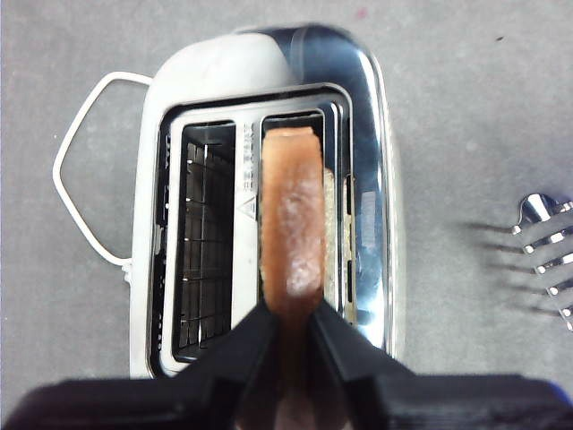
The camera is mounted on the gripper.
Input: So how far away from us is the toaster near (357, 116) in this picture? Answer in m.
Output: approx. 0.22 m
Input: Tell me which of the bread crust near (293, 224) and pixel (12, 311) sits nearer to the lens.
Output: the bread crust near (293, 224)
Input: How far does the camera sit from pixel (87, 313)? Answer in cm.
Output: approx. 49 cm
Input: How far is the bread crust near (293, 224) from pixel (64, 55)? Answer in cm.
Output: approx. 57 cm
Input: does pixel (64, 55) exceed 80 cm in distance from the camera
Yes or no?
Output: no
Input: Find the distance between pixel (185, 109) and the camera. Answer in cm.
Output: approx. 25 cm
